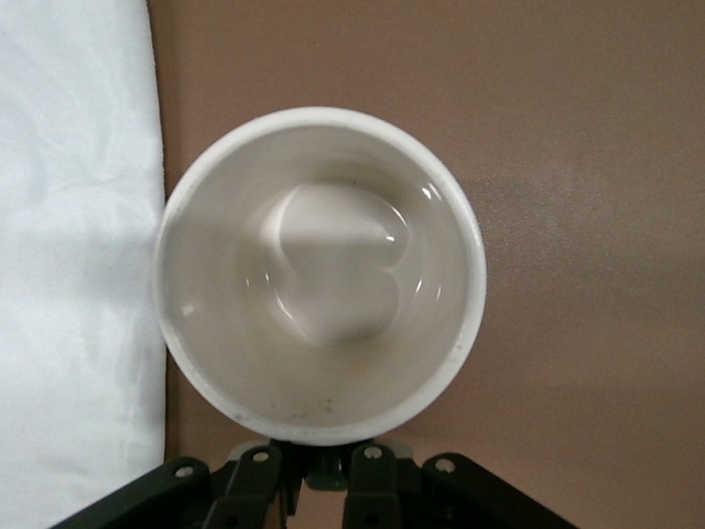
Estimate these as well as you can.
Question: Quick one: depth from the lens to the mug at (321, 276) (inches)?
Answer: 7.5 inches

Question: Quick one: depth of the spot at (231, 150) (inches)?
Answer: 4.7 inches

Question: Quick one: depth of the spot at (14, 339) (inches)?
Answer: 8.5 inches

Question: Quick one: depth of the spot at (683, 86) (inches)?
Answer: 7.4 inches

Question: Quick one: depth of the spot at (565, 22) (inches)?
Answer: 7.6 inches

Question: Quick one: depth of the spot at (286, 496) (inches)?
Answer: 4.8 inches

